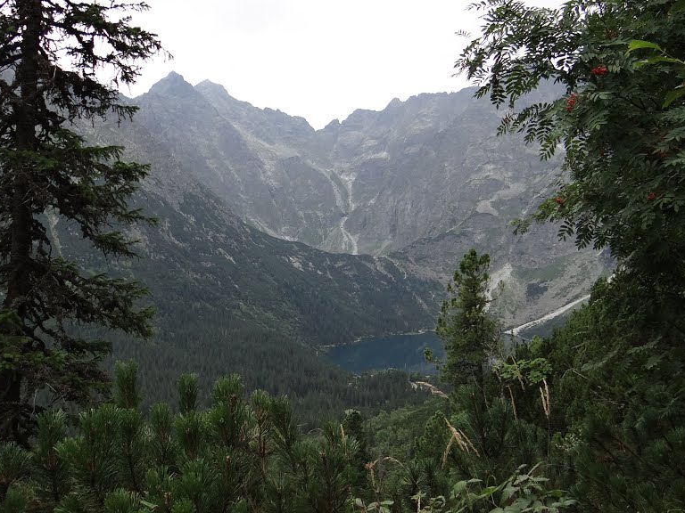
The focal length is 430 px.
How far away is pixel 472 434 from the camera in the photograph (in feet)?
11.5

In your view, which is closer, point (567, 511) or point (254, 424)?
point (254, 424)

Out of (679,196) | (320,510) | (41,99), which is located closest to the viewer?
(320,510)

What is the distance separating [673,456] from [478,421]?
1633mm

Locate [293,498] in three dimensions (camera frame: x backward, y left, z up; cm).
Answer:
(-282, 33, -161)

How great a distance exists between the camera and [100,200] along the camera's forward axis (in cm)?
773

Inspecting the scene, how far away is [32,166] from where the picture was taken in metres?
6.97

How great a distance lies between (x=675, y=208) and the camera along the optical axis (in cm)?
321

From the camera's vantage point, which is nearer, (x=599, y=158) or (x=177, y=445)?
(x=177, y=445)

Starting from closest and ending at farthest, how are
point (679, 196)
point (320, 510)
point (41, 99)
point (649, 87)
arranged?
point (320, 510), point (679, 196), point (649, 87), point (41, 99)

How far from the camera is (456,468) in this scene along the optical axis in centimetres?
363

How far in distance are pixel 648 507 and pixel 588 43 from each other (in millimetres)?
3873

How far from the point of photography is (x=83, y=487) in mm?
2540

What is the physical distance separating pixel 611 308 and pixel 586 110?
6.34 ft

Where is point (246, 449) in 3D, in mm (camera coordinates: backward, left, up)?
(-3103, 713, -1422)

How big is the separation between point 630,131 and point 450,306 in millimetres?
19653

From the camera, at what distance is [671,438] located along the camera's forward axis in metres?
3.71

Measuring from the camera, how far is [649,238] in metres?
3.88

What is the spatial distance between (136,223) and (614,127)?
319 inches

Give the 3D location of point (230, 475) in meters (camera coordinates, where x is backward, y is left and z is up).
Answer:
(-2.75, 0.74, -1.43)

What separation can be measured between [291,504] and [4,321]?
594cm

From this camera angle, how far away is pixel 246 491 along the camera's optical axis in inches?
116

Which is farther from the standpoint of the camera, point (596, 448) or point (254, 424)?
point (596, 448)
